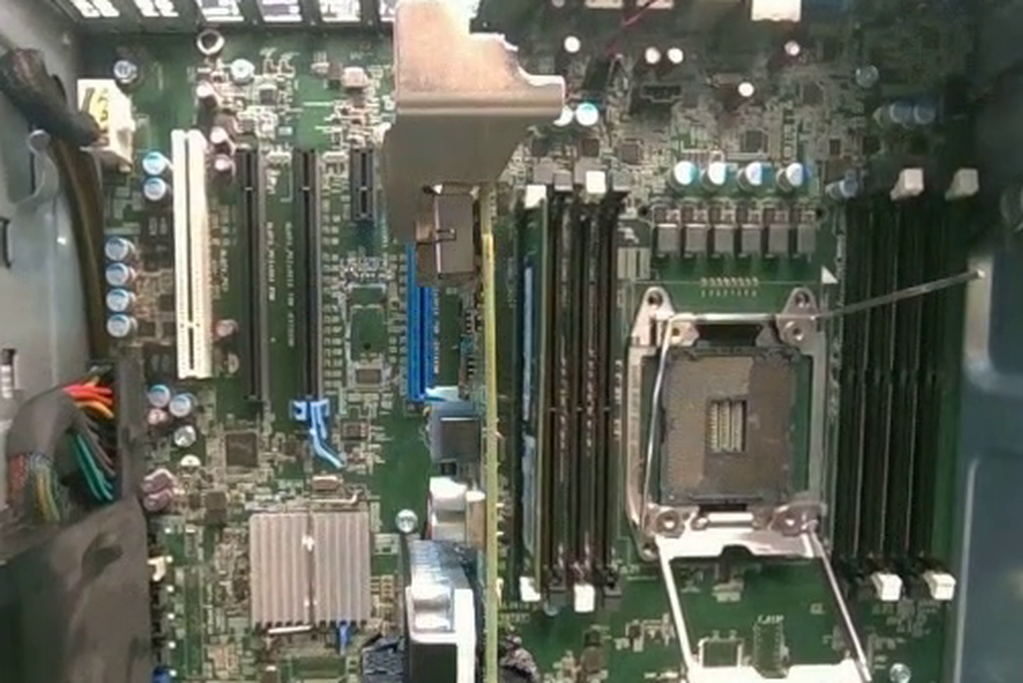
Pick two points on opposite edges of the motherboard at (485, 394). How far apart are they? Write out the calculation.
Physical span ≈ 30.4 cm
Opposite edges: (149, 409), (955, 374)
Span in pixels = √((955 - 149)² + (409 - 374)²) = 807 px
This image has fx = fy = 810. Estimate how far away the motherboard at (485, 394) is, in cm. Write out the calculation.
Depth = focal length · physical span / span in pixels = 810 · 30.4 / 807 = 30.5 cm
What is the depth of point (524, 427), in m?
0.287
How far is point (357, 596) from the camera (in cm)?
30.2
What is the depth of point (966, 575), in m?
0.303
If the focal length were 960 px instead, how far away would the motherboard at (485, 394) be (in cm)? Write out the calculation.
Depth = focal length · physical span / span in pixels = 960 · 30.4 / 807 = 36.2 cm
